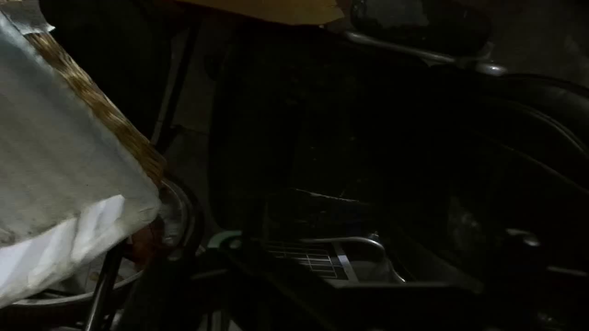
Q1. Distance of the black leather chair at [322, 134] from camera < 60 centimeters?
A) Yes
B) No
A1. B

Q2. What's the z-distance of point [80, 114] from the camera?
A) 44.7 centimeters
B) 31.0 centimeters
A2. B

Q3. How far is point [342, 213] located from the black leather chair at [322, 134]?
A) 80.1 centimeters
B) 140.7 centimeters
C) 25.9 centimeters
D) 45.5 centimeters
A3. C

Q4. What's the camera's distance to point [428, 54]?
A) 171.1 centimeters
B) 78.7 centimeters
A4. B

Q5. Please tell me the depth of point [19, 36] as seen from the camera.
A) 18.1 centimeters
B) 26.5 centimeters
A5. B

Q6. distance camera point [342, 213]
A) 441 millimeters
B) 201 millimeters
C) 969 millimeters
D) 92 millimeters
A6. C

